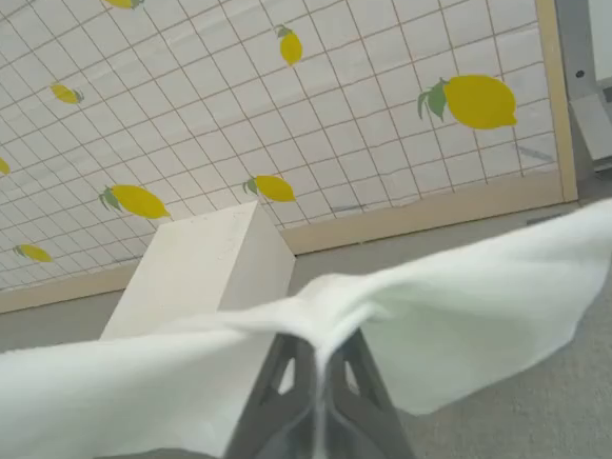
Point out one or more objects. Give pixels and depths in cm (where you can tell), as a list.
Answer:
- garment (100,404)
- box (199,268): 78.1 cm

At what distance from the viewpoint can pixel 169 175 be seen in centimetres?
84.9

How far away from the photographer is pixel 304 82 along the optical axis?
0.691 m

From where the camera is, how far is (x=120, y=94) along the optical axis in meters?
0.759

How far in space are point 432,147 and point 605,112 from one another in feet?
0.843

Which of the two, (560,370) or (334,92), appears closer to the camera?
(560,370)

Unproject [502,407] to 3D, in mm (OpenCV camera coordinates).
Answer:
(82, 74, 209)

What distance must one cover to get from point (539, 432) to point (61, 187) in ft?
2.969

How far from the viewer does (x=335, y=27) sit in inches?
25.01

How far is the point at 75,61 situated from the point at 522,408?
73.7cm

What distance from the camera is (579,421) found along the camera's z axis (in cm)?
19.2

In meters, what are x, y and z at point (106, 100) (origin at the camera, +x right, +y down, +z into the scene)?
(-0.290, -0.188, 0.772)

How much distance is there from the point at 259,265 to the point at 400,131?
0.961 feet

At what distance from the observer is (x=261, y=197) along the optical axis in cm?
84.3

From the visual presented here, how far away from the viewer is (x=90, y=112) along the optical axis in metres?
0.791

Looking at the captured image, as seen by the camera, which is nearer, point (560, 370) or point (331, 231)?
point (560, 370)

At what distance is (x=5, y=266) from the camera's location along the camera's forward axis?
112.7cm

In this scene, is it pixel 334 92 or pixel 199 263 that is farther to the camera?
pixel 199 263
